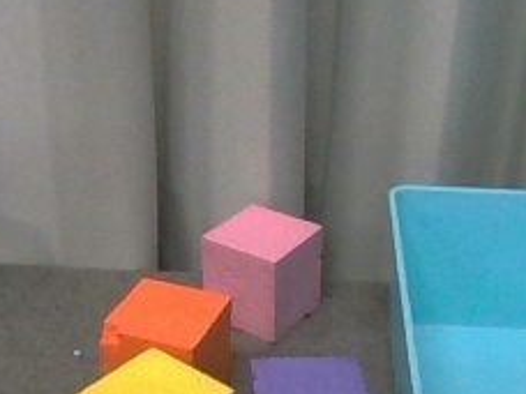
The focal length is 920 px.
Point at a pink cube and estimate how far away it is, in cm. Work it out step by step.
Position in the image: (264, 254)
Endpoints: (261, 206), (261, 337)
Apparent size = 337 - 206 = 131 px
Physical size ≈ 9.3 cm
Distance = focal length * physical size / apparent size = 920 * 9.3 / 131 = 65.3 cm
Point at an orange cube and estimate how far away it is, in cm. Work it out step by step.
Position in the image: (178, 319)
Endpoints: (105, 323), (229, 335)
Apparent size = sqrt((229 - 105)^2 + (335 - 323)^2) = 125 px
Physical size ≈ 7.2 cm
Distance = focal length * physical size / apparent size = 920 * 7.2 / 125 = 53.0 cm
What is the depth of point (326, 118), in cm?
67.5
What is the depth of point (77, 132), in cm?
65.0
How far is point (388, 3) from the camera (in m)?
0.629
